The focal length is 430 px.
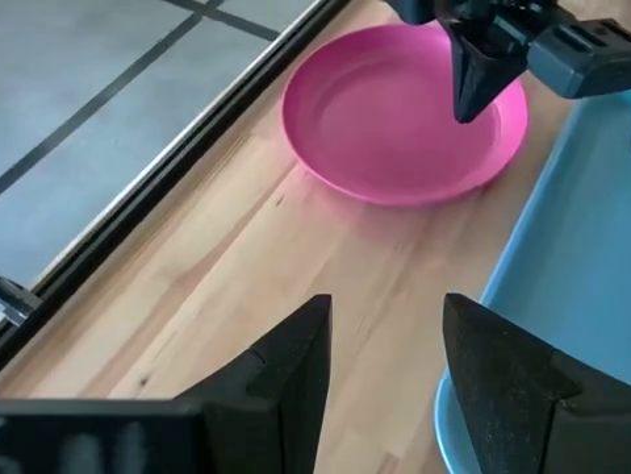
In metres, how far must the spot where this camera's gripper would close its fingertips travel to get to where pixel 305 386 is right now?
0.041

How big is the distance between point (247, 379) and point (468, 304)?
0.056m

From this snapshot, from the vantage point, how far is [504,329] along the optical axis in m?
0.080

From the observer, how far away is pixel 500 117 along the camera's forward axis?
433mm

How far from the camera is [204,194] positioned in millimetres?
445

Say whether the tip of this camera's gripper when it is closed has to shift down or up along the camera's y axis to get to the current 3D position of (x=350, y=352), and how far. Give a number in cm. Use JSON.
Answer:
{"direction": "down", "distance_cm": 7.4}

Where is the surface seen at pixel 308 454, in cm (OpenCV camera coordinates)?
(-0.1, 4.0, 7.9)

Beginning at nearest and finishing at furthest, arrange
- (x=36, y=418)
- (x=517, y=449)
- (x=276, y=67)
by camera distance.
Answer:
1. (x=36, y=418)
2. (x=517, y=449)
3. (x=276, y=67)

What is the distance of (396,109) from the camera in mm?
464

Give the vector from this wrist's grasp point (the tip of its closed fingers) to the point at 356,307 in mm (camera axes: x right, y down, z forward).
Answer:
(16, 40, 257)

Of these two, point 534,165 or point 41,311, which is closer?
point 41,311

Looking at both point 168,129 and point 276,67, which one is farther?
point 168,129

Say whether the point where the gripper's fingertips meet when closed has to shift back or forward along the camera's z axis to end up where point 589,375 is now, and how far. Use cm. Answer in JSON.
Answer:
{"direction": "back", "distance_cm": 4.7}

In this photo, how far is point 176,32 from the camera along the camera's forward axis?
2.013 m

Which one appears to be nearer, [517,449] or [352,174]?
[517,449]

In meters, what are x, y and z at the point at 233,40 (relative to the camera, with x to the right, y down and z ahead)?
(-0.362, -0.876, 1.938)

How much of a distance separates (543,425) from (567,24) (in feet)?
0.686

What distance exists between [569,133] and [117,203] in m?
0.454

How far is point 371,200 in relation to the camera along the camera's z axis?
15.04 inches

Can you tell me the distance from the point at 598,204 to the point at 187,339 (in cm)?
39.5

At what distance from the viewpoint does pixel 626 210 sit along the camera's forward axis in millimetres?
374

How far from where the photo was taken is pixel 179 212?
0.437m

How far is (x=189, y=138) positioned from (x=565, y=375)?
0.455 m

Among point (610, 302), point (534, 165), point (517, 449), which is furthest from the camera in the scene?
point (534, 165)

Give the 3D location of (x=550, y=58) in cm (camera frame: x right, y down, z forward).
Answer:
(11.1, -8.4, 19.1)

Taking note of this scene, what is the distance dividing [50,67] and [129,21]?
16.17 inches

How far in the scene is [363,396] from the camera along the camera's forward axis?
1.075ft
